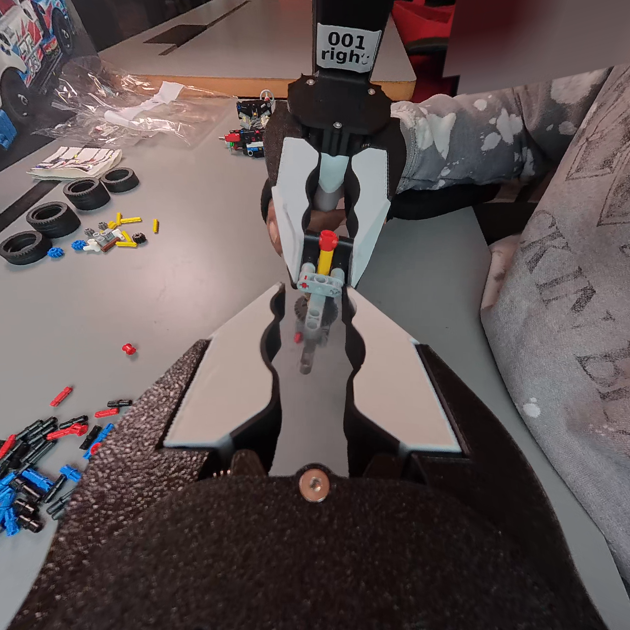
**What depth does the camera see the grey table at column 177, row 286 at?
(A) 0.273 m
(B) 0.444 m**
(A) 0.273 m

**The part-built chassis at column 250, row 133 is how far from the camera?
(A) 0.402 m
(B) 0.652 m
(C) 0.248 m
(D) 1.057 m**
(A) 0.402 m

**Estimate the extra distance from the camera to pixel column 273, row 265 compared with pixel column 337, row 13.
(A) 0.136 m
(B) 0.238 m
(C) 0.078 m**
(A) 0.136 m

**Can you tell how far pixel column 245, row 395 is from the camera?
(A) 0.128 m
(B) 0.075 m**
(B) 0.075 m

